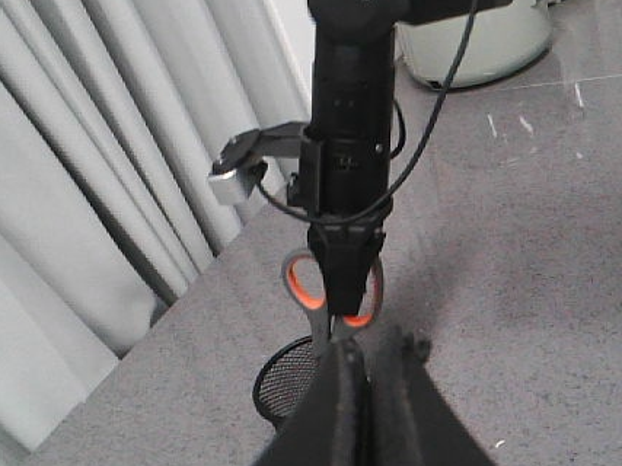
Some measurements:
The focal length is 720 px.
Of the spot at (249,235) and the bucket located at (290,383), the lower depth value goes to the bucket located at (290,383).
Of the spot at (430,452) and the spot at (126,300), the lower depth value goes to the spot at (430,452).
Of the spot at (86,181) and the spot at (526,364), the lower depth value goes to the spot at (526,364).
Of the spot at (494,40) and the spot at (264,326), the lower depth value goes to the spot at (264,326).
